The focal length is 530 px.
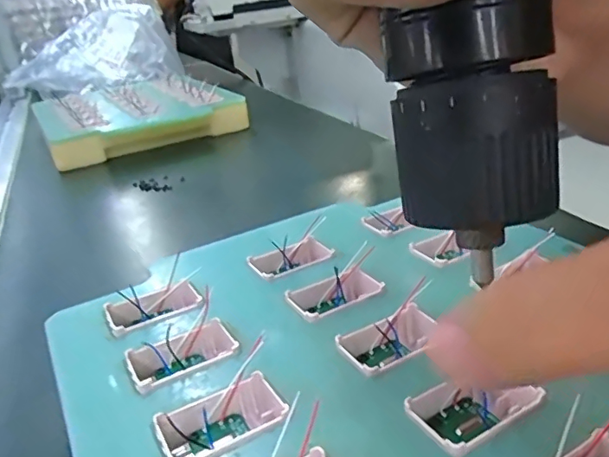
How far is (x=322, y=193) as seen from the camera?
636mm

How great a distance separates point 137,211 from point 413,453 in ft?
1.445

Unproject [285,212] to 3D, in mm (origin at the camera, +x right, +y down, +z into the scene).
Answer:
(-22, -19, 621)

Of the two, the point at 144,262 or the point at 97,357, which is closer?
the point at 97,357

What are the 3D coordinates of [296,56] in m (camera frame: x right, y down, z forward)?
(-0.012, -0.244, 0.757)

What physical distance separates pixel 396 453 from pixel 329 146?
0.531 meters

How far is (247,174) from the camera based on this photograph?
585 millimetres

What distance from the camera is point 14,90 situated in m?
0.743

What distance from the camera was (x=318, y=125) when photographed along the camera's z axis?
630 millimetres

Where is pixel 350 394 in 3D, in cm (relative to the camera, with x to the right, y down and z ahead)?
(1.2, 4.4, 14.1)

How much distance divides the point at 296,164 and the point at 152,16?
0.967 ft

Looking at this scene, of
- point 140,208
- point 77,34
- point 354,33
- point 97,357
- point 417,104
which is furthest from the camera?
point 77,34

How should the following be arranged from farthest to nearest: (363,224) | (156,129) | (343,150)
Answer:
(343,150) > (156,129) > (363,224)

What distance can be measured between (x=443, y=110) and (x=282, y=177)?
512 mm

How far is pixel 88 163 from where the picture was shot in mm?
458

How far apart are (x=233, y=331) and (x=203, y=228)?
411mm

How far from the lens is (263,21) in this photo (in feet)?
2.319

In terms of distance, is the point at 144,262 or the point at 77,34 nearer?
the point at 144,262

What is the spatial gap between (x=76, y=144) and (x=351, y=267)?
13.15 inches

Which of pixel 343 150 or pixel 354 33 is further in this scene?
pixel 343 150

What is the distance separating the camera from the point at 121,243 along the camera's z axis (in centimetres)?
52.1

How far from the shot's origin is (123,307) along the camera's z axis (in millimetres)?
189

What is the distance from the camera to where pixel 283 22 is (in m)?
0.723
